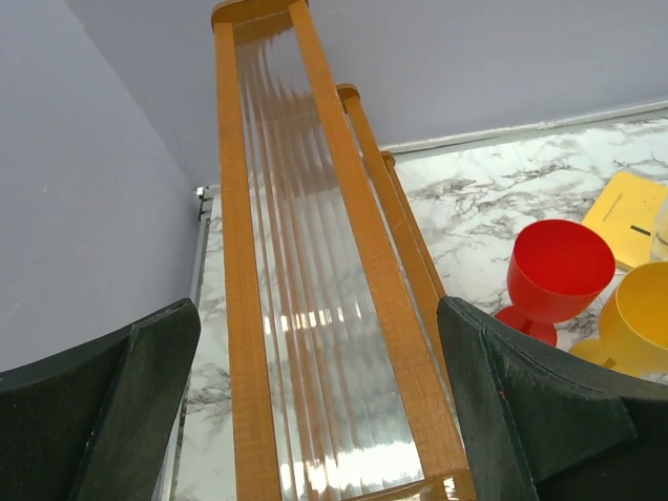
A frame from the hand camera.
Input: what is distance of the point at (385,23) to the camera
Give it in inches. Format: JSON
Output: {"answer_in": 21.7}
Input: distance from camera to the point at (620,79) (inches)? Format: JSON
Output: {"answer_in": 25.1}
Input: I'd like the distance from the camera to the point at (437,449). Give it in inches. Format: JSON
Output: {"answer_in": 7.2}
Input: How far away does the point at (86,290) sit from the point where this was shot (inches)? Format: JSON
Output: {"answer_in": 17.6}
Input: distance camera the point at (493,193)
Give it in inches. Format: JSON
Output: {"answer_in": 24.4}
Input: The point at (225,335) — depth (inches)? Format: JSON
Output: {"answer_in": 22.1}
Input: What's the spatial distance between the point at (346,41) and the point at (86,290) (inches)? Format: JSON
Output: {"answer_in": 17.9}
Input: Based on this photo, what's the distance between the point at (620,79) and the point at (225,335) (inches)? Format: JSON
Output: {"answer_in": 28.2}
